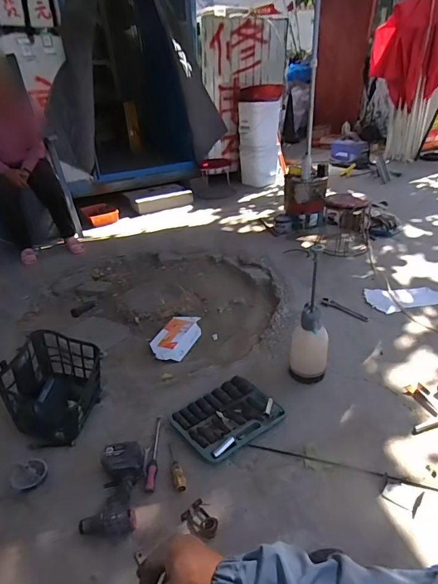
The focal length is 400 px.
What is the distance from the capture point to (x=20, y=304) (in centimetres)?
208.3

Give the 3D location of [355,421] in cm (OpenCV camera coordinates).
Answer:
(43.0, 40.8, 122.8)

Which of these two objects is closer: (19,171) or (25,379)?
(25,379)

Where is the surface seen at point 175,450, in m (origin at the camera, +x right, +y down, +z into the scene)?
(-0.130, 0.473, 1.157)

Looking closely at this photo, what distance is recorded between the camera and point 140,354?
5.306ft

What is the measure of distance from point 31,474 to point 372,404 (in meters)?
1.061

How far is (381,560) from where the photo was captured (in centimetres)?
88.0

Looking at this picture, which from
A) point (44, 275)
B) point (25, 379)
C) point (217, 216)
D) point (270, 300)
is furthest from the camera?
point (217, 216)

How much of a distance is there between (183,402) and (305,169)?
1.866 m

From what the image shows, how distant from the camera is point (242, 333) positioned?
5.563 feet

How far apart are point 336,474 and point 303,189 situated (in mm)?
1978

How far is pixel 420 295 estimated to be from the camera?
1.883 m

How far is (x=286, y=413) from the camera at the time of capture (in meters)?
1.237

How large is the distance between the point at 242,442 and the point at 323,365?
0.411 metres

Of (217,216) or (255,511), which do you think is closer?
(255,511)

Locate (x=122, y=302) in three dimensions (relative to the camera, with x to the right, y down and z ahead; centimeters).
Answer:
(-45.8, 5.1, 190.7)

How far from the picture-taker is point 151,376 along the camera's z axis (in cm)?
147.2

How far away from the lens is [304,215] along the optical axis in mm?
2652

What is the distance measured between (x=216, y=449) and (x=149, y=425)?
249 mm

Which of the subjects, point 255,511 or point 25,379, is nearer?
point 255,511

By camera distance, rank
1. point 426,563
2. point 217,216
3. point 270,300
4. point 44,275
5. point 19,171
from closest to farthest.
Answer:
point 426,563
point 270,300
point 44,275
point 19,171
point 217,216

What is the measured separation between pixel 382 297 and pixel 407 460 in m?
0.911

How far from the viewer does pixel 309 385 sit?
4.543ft
